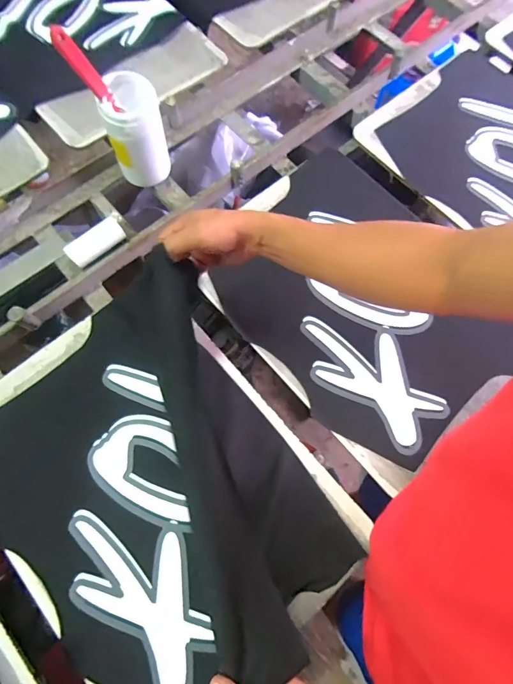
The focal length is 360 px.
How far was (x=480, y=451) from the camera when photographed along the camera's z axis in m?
0.315

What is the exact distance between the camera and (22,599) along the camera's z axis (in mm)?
489

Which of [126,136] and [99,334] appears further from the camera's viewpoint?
[99,334]

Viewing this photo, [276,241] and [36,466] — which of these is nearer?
[276,241]

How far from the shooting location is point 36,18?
810 millimetres

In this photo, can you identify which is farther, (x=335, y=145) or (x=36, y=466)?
(x=335, y=145)

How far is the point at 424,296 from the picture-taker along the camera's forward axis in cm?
38.2

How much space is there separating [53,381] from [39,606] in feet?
1.098

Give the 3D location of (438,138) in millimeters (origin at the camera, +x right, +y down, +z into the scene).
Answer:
(383, -428, 764)

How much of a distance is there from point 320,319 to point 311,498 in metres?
0.284

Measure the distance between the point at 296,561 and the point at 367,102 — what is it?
925 mm

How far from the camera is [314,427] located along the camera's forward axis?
22.36 inches

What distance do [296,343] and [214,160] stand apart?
109.6 cm

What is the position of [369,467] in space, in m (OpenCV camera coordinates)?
(0.172, 0.191, 0.553)

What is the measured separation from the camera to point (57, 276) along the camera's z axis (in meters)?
0.660

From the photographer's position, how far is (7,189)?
2.249 feet

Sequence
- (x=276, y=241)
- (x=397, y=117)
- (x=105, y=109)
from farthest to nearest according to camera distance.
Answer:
(x=397, y=117), (x=105, y=109), (x=276, y=241)

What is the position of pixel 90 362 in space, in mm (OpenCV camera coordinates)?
(-312, 38, 684)

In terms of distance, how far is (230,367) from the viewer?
589 millimetres

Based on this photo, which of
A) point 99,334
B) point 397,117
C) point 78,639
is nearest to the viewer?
point 78,639

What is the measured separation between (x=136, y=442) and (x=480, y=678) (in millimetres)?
457

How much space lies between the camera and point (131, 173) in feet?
2.250

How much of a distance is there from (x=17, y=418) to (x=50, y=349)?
0.128 m
